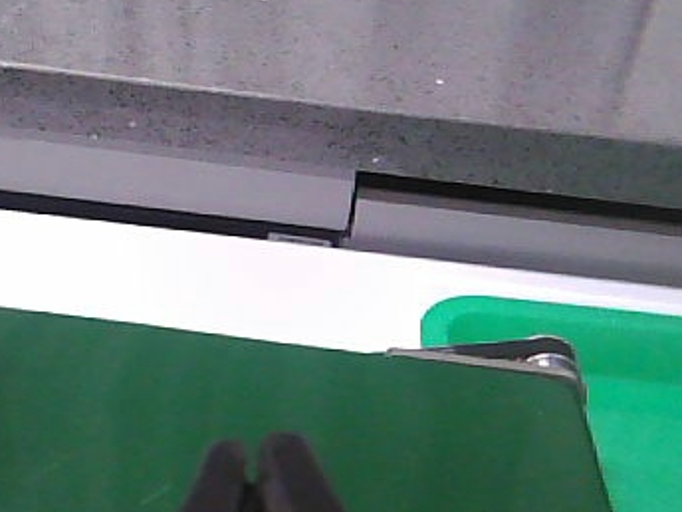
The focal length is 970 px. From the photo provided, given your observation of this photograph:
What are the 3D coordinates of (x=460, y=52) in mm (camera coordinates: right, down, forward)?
(76, -129, 631)

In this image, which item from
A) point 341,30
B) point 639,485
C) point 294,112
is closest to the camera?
point 639,485

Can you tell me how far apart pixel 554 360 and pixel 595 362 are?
114mm

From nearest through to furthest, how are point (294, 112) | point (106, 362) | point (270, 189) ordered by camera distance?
1. point (106, 362)
2. point (294, 112)
3. point (270, 189)

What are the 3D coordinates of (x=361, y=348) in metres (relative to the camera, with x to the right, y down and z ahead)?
(0.011, 0.048, 0.514)

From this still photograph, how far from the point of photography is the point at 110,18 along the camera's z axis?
60.2 centimetres

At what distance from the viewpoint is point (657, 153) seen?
1.817 feet

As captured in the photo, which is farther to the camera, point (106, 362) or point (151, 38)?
point (151, 38)

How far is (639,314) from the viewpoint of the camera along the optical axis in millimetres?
522

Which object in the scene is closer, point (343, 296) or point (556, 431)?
point (556, 431)

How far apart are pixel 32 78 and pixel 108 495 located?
0.291m

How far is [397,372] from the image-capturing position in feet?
1.269

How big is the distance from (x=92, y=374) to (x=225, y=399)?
2.01 inches

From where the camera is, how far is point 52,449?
32.6 centimetres

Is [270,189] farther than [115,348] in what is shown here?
Yes

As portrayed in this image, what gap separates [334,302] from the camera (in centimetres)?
54.4

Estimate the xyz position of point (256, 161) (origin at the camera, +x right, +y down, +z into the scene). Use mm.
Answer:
(-49, -55, 566)

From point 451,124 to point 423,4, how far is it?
0.192 m

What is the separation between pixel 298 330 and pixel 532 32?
0.959 feet

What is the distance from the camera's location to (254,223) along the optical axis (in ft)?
1.950

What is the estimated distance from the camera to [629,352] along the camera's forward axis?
0.515 meters

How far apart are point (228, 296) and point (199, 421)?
0.621 ft

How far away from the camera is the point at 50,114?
53.7 centimetres
